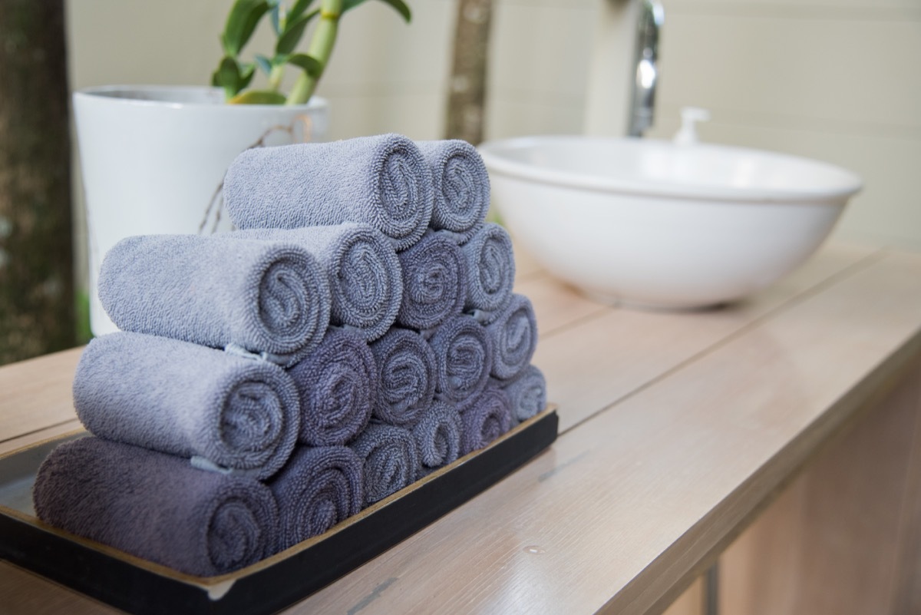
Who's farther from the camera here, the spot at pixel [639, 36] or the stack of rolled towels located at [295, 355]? the spot at pixel [639, 36]
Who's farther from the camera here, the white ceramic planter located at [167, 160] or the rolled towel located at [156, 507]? the white ceramic planter
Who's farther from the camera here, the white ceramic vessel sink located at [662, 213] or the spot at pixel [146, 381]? the white ceramic vessel sink located at [662, 213]
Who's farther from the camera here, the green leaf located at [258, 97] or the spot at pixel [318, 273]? the green leaf located at [258, 97]
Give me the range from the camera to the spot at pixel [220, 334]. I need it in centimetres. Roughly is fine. roughly 83 cm
